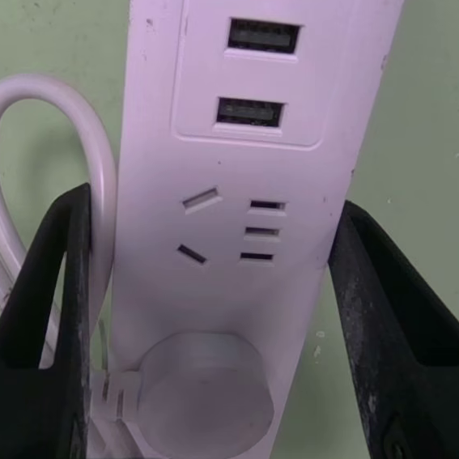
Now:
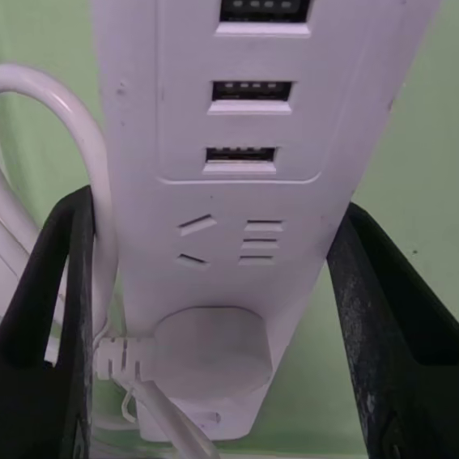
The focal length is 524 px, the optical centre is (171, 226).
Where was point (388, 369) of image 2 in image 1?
on the gripper
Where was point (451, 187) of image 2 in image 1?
[378, 203]
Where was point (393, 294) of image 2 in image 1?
on the gripper
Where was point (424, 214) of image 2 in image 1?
hidden
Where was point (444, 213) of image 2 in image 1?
hidden
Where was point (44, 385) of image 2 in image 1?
on the gripper
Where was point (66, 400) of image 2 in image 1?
on the gripper
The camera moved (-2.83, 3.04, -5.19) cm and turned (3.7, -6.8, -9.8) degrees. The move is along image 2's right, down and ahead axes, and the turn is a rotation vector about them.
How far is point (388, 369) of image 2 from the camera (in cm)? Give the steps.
Match in image 1: it moves with the camera, so can't triangulate
Depth ≈ 9.2 cm
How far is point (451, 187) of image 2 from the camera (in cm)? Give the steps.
Match in image 1: (378, 203)
Lens distortion: small
With the camera's turn undone = (378, 203) rotated by (-3.7, 6.8, 9.8) degrees = (452, 280)
Disparity in y = 280 − 187 = 93 px
Pixels from centre = 280 − 226 = 54 px
Depth = (focal length × move down − pixels from centre × move ahead) ÷ disparity = (524 × 3.04 − 54 × (-5.19)) ÷ 93 = (1592.96 − (-280.26)) ÷ 93 = 1873.22 ÷ 93 = 20.1 cm
